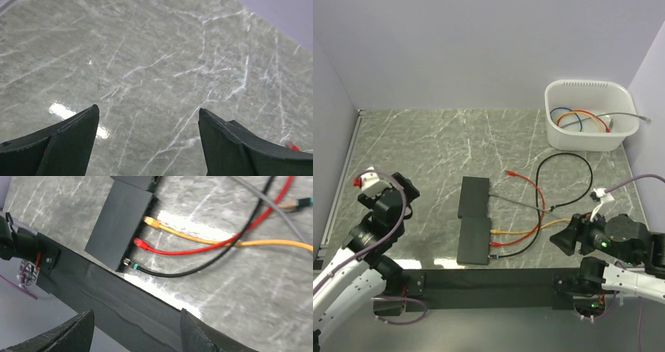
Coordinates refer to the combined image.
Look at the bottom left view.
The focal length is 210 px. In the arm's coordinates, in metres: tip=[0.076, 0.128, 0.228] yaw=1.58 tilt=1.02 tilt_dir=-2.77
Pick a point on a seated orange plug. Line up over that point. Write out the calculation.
Seated orange plug: pixel (151, 222)
Going straight down, the gripper lands at: (213, 306)
Offset right in the image ≈ -0.101 m
Offset up in the image ≈ 0.151 m
Image right, in the arm's axes = (cos(yaw), sin(yaw)) = (cos(1.58), sin(1.58)) = (-0.009, 1.000)
Image up, in the arm's axes = (-sin(yaw), cos(yaw)) = (-1.000, -0.009)
Move = offset right * image right + offset up * image up = -0.101 * (-0.009, 1.000) + 0.151 * (-1.000, -0.009) = (-0.150, -0.102) m
Target = tip + move = (0.076, 0.128) + (-0.150, -0.102) = (-0.074, 0.026) m
Length of the move = sqrt((-0.150)^2 + (-0.102)^2) = 0.181 m
Already lined up (within 0.02 m)? 0.181 >= 0.02, so no
